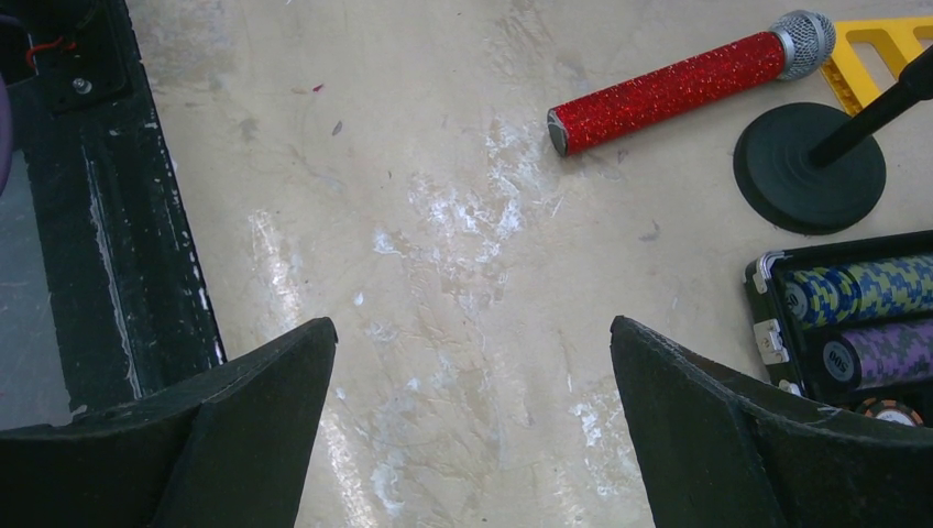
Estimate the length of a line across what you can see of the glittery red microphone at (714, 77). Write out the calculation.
Physical span ≈ 22.8 cm
Edge pixels: (553, 142), (833, 30)
Apparent span = sqrt((833 - 553)^2 + (142 - 30)^2) = 302 px
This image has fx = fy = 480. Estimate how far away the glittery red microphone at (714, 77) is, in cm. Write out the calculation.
Depth = focal length * physical span / apparent span = 480 * 22.8 / 302 = 36.2 cm
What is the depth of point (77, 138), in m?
0.40
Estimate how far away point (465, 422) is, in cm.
33.8
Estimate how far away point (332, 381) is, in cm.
34.9
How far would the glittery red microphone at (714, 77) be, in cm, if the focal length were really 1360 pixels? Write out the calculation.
Depth = focal length * physical span / apparent span = 1360 * 22.8 / 302 = 102.7 cm
